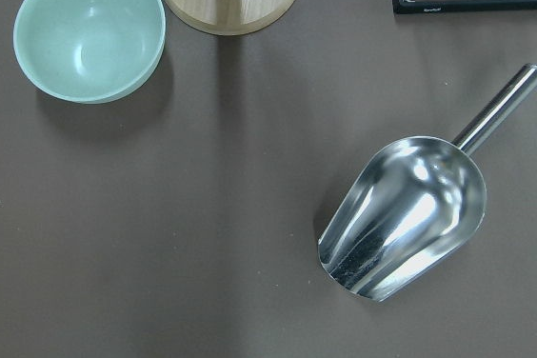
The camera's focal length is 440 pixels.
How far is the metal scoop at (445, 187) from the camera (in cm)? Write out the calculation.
Real span ≈ 9.0 cm
Opposite edges: (408, 137), (476, 229)
Apparent span = √((476 - 408)² + (229 - 137)²) = 114 px
Depth = focal length · real span / apparent span = 440 · 9.0 / 114 = 34.7 cm
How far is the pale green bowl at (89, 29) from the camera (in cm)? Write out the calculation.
Real span ≈ 13.4 cm
Opposite edges: (13, 31), (165, 31)
Apparent span = 165 - 13 = 152 px
Depth = focal length · real span / apparent span = 440 · 13.4 / 152 = 38.8 cm
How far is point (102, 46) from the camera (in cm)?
42.9
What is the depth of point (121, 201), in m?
0.407
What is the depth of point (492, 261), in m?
0.379
